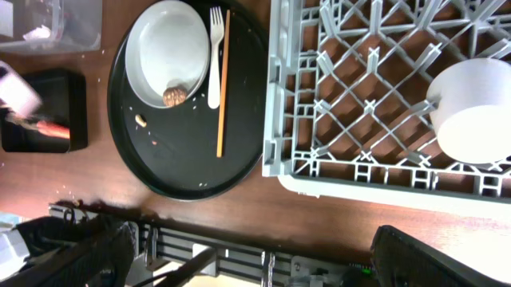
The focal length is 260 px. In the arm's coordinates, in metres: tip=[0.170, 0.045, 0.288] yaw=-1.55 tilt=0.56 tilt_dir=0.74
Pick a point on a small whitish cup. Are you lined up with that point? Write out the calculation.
Small whitish cup: pixel (471, 88)
Going straight down, the gripper lands at: (333, 165)
Gap right in the image ≈ 0.126 m
Gap up in the image ≈ 0.082 m
Image right, in the arm's axes = (cos(yaw), sin(yaw)) = (cos(-1.55), sin(-1.55)) = (0.021, -1.000)
Image up, in the arm's axes = (-sin(yaw), cos(yaw)) = (1.000, 0.021)
Move = gap right × image right + gap up × image up = 0.126 × (0.021, -1.000) + 0.082 × (1.000, 0.021) = (0.085, -0.124) m
New position = tip + move = (0.170, 0.045) + (0.085, -0.124) = (0.255, -0.079) m
Length of the move = √(0.085² + (-0.124)²) = 0.150 m
Lined up (within 0.02 m)? 0.150 ≥ 0.02, so no
